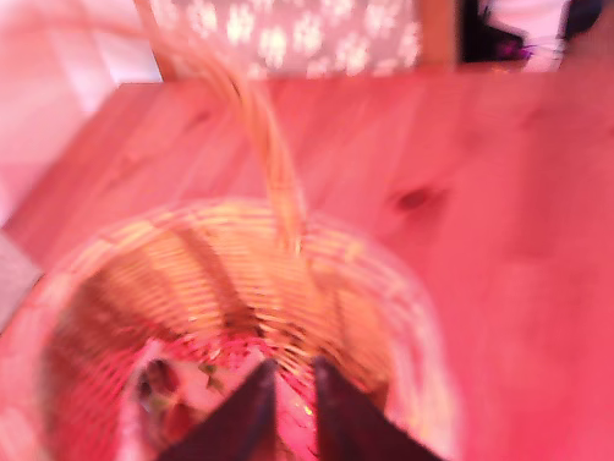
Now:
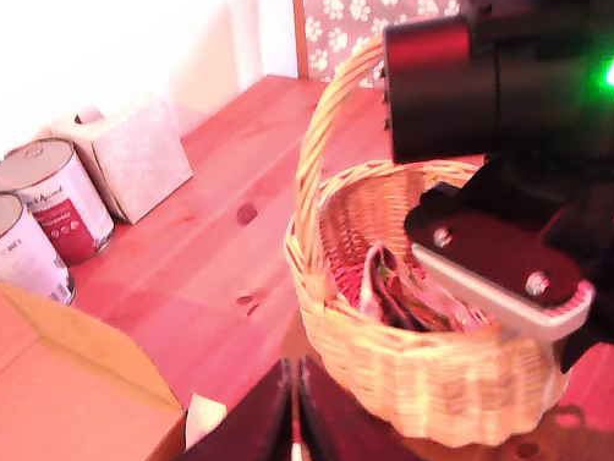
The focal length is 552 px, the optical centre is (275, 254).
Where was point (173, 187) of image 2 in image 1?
[14, 304]
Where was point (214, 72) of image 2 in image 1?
[38, 100]
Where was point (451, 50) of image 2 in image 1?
moved
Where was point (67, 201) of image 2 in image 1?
out of view
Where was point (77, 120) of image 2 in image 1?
out of view
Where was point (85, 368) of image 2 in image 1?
out of view
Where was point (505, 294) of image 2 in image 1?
moved
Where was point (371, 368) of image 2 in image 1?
out of view
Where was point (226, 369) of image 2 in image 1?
out of view
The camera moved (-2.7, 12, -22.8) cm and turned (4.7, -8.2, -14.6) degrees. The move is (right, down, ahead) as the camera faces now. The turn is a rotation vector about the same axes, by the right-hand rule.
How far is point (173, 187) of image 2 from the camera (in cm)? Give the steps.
Match in image 1: (14, 304)
Lens distortion: small
With the camera's turn undone = (14, 304) rotated by (-4.7, 8.2, 14.6) degrees = (94, 291)
Disparity in y = 291 - 187 = 104 px
Pixels from centre = 291 - 254 = 37 px
Depth = (focal length × move down - pixels from centre × move ahead) / disparity = (552 × 12 - 37 × (-22.8)) / 104 = (6624 - (-843.6)) / 104 = 7467.6 / 104 = 71.8 cm
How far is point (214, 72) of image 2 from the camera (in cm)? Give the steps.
Match in image 1: (38, 100)
Lens distortion: small
With the camera's turn undone = (38, 100) rotated by (-4.7, 8.2, 14.6) degrees = (167, 112)
Disparity in x = 167 - 214 = -47 px
Pixels from centre = 167 - 275 = -108 px
Depth = (focal length × move right - pixels from centre × move ahead) / disparity = (552 × (-2.7) - (-108) × (-22.8)) / (-47) = (-1490.4 - 2462.4) / (-47) = -3952.8 / (-47) = 84.1 cm
